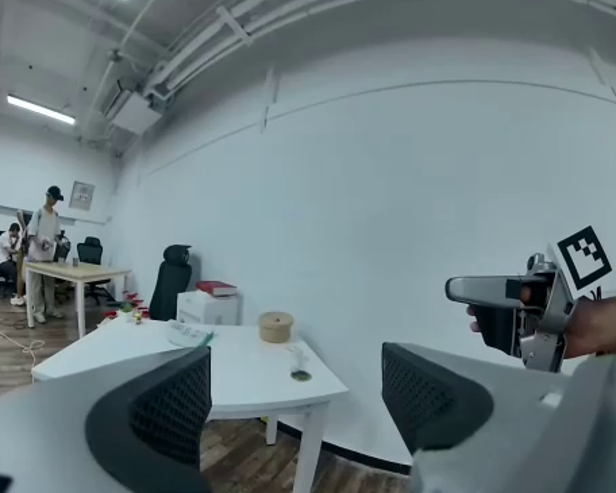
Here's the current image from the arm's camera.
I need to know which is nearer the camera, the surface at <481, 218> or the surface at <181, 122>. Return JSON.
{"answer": "surface at <481, 218>"}

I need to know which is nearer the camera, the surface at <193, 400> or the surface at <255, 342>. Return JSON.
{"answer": "surface at <193, 400>"}

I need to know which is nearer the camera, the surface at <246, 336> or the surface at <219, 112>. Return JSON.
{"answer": "surface at <246, 336>"}

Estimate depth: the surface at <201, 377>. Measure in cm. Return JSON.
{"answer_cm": 6.8}

